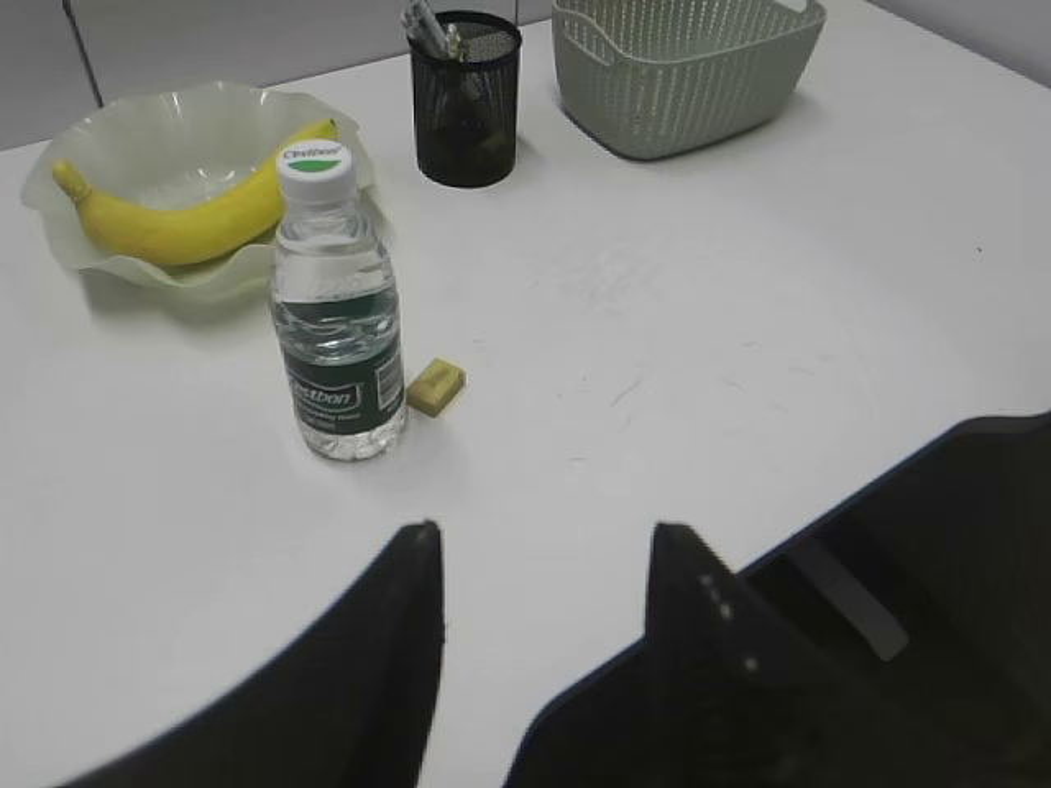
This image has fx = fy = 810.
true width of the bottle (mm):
56
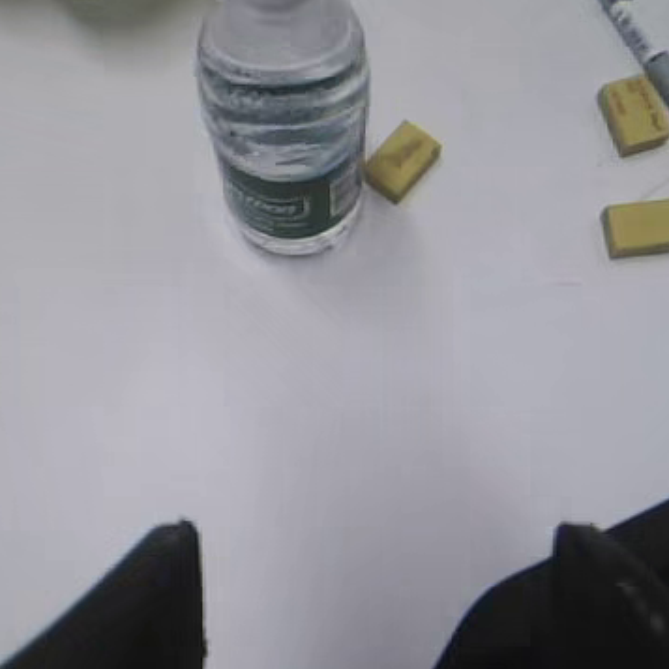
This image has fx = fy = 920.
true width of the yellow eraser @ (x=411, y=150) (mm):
22
